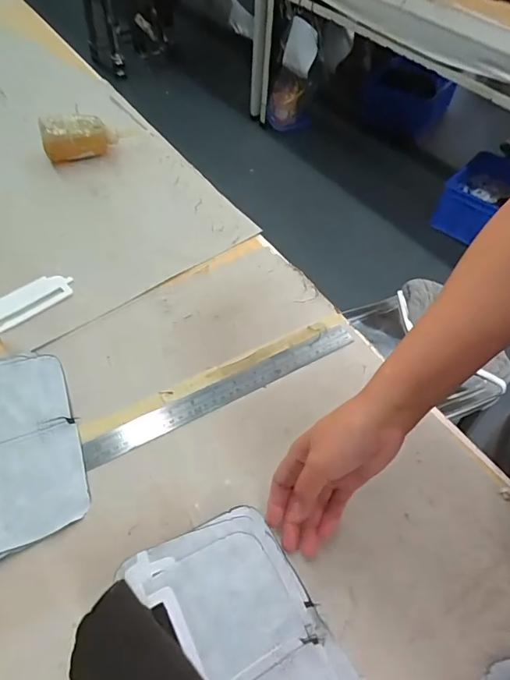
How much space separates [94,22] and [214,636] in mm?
2250

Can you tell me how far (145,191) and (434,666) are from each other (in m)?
0.661

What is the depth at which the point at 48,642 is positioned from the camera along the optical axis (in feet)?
1.143

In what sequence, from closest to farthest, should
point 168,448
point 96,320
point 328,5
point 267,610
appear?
point 267,610, point 168,448, point 96,320, point 328,5

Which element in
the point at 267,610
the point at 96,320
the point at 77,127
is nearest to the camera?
the point at 267,610

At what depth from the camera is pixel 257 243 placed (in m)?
0.603

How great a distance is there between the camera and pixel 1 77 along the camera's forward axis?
76.6 cm

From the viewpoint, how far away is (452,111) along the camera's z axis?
7.098 ft

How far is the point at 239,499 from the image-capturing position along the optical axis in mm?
414

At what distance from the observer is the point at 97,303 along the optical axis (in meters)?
0.537

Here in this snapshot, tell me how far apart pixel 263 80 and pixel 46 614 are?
2.040m

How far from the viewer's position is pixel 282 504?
0.384 meters

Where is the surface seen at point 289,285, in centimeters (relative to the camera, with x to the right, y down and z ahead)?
(4.5, -7.0, 56.5)

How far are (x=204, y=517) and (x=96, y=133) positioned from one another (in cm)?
59.6

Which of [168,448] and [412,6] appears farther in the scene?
[412,6]

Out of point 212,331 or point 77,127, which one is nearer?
point 212,331

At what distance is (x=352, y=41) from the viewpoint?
5.747ft

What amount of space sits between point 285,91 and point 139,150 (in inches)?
55.67

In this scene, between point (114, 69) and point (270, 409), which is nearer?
point (270, 409)

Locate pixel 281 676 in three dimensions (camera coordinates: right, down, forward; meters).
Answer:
(0.020, 0.249, 0.323)

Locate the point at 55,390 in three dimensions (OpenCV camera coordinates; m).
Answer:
(-0.211, 0.053, 0.462)

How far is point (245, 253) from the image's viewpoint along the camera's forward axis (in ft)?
1.942

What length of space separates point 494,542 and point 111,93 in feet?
2.920
